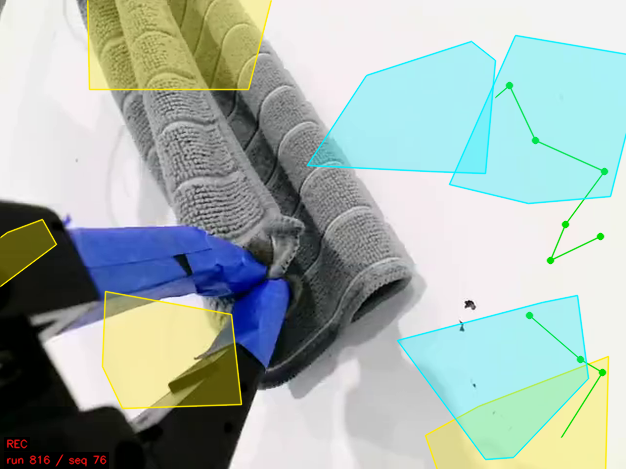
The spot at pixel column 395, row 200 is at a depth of 18 centimetres.
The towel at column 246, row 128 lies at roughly 21 centimetres from the camera.
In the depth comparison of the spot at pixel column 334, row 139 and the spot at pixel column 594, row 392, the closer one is the spot at pixel column 594, row 392.
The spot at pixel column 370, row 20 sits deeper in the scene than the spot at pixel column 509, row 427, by 4 centimetres.
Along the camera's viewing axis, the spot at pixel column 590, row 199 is 14 centimetres out.
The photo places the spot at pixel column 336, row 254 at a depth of 15 centimetres.
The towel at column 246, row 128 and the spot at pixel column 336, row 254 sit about 9 centimetres from each other.
